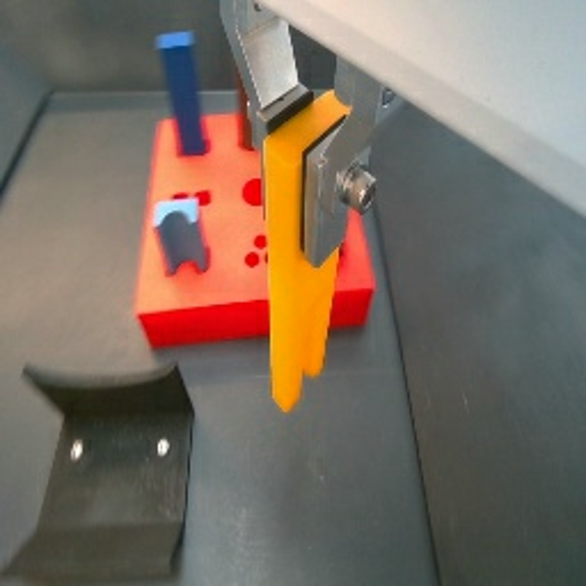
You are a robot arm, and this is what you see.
Input: In terms of depth, which comes first from the camera: pixel column 232, row 26 or pixel column 268, row 175?
Output: pixel column 232, row 26
Input: please estimate depth for pixel column 539, row 243
Output: 29.1 cm
Input: Which is farther away in this picture, pixel column 44, row 404 or pixel column 198, row 527?
Output: pixel column 44, row 404
